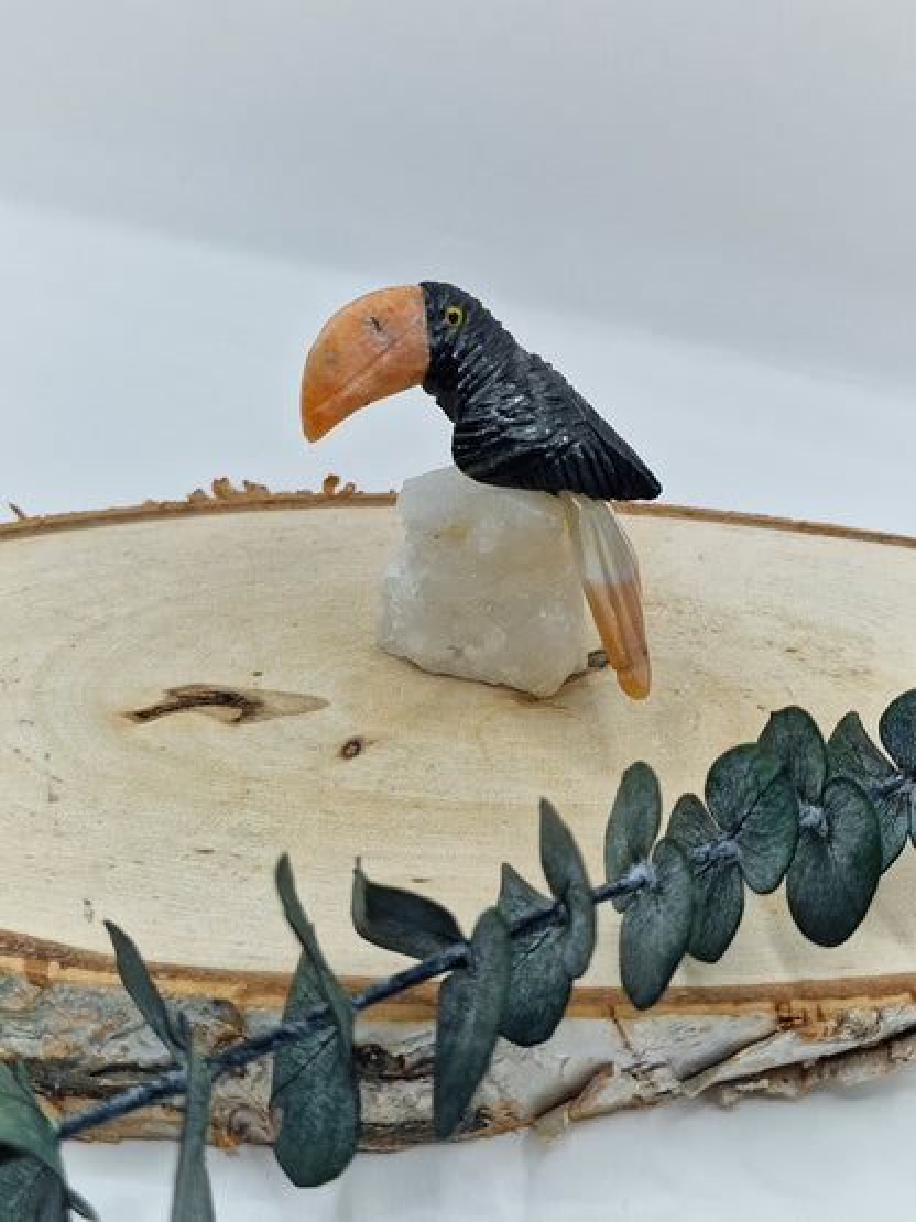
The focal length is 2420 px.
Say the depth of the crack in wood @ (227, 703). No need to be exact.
31 centimetres
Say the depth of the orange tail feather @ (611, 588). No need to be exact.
31 centimetres
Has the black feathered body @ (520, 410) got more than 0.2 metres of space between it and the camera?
yes
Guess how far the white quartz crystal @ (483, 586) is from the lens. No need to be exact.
31 centimetres
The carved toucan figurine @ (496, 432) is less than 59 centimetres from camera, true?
yes
